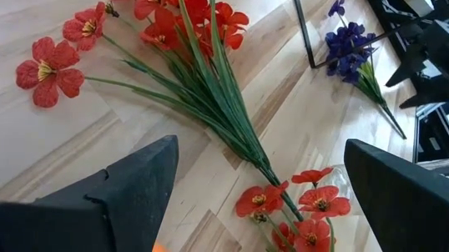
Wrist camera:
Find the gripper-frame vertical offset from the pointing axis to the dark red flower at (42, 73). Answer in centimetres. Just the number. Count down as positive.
-2.1
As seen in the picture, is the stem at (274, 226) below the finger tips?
Yep
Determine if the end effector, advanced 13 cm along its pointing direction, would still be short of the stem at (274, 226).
Nope
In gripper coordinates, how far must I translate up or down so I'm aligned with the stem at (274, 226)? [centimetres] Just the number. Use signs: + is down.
+12.3
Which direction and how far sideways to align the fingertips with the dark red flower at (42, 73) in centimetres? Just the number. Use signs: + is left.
+11.9
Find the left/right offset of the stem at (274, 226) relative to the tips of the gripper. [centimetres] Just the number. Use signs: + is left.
-1.9
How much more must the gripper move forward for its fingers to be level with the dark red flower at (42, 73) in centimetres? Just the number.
4.7
